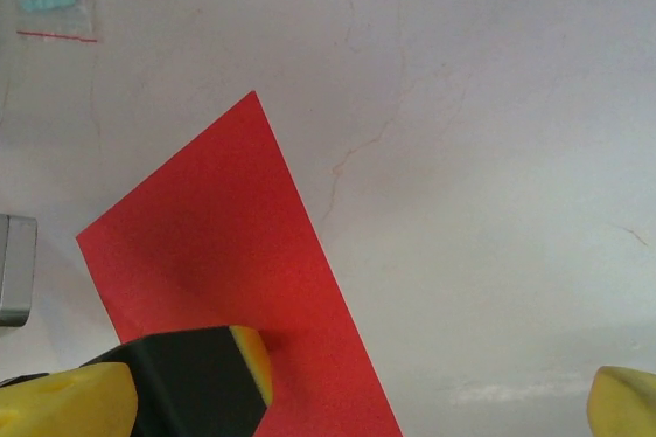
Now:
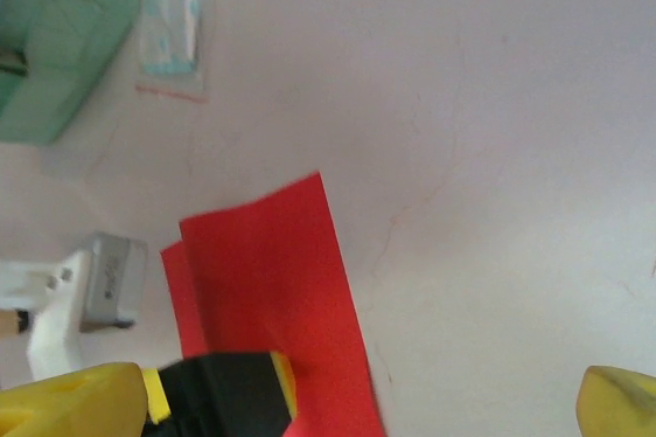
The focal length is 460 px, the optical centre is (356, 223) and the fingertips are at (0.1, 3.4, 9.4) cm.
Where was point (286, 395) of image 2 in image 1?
[256, 377]
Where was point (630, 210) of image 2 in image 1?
[639, 134]
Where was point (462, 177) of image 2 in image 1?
[417, 105]
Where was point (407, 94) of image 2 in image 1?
[339, 0]
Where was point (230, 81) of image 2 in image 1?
[122, 10]
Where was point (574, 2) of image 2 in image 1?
out of view
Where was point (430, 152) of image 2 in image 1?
[374, 76]
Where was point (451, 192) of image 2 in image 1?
[404, 126]
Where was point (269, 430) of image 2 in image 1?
[237, 425]
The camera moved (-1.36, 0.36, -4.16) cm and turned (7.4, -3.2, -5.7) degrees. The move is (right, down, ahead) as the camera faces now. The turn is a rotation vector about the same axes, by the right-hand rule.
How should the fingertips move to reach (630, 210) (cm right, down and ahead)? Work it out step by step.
In image 1: (639, 134)
Lens distortion: small
Without the rotation = (639, 134) rotated by (-7.4, 3.2, 5.7) degrees = (676, 223)
Parallax in x = 676 - 630 = 46 px
Pixels from centre = 676 - 356 = 320 px
Depth = (focal length · move right - pixels from centre · move ahead) / parallax = (460 · (-1.36) - 320 · (-4.16)) / 46 = (-625.6 - (-1331.2)) / 46 = 705.6 / 46 = 15.3 cm
Right of the camera = (x - centre x) · depth / focal length = (630 - 356) · 15.3 / 460 = 9.1 cm
Down from the camera = (y - centre y) · depth / focal length = (210 - 223) · 15.3 / 460 = -0.4 cm
From the fingertips = (right, down, depth) - fingertips = (9.1, -0.4, 15.3) - (0.1, 3.4, 9.4) = (9.0, -3.8, 5.9) cm
Between the fingers? no
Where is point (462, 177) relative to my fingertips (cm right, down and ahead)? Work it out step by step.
In image 1: (417, 105)
Lens distortion: small
Without the rotation = (417, 105) rotated by (-7.4, 3.2, 5.7) degrees = (450, 173)
Parallax in x = 450 - 462 = -12 px
Pixels from centre = 450 - 356 = 94 px
Depth = (focal length · move right - pixels from centre · move ahead) / parallax = (460 · (-1.36) - 94 · (-4.16)) / (-12) = (-625.6 - (-391.04)) / (-12) = -234.56 / (-12) = 19.5 cm
Right of the camera = (x - centre x) · depth / focal length = (462 - 356) · 19.5 / 460 = 4.5 cm
Down from the camera = (y - centre y) · depth / focal length = (177 - 223) · 19.5 / 460 = -1.9 cm
From the fingertips = (right, down, depth) - fingertips = (4.5, -1.9, 19.5) - (0.1, 3.4, 9.4) = (4.4, -5.3, 10.1) cm
Between the fingers? no
